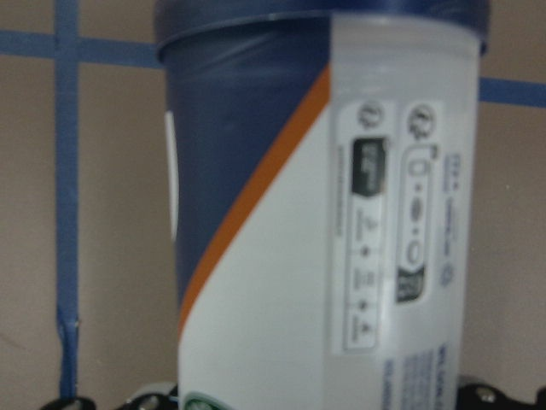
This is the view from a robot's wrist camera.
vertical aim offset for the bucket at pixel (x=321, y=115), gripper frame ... 8.3 centimetres up
